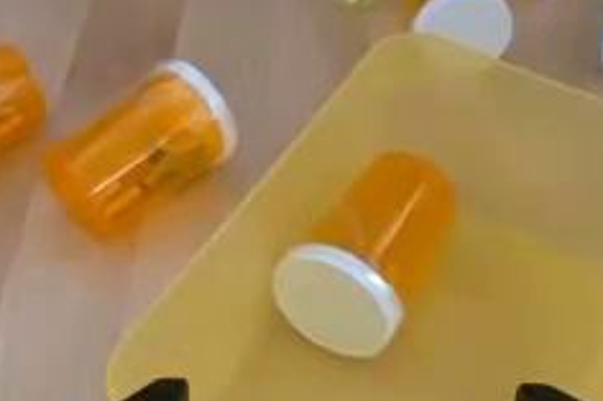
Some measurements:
The white cap at [335, 297]: how wide (inches)?
2 inches
